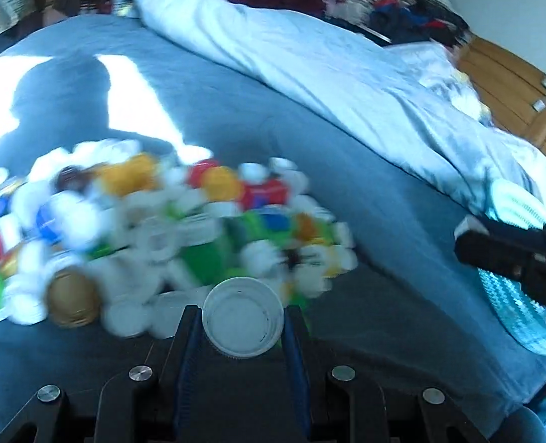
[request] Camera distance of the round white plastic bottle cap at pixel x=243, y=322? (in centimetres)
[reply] approximately 11.2 cm
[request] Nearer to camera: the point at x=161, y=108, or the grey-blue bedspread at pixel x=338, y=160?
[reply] the point at x=161, y=108
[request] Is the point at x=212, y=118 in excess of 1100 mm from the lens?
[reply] no
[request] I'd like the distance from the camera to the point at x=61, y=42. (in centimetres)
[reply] approximately 56.7 cm
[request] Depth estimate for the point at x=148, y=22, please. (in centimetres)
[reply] approximately 77.0 cm
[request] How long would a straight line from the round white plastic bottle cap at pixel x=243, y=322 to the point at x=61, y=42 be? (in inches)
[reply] approximately 34.3 in
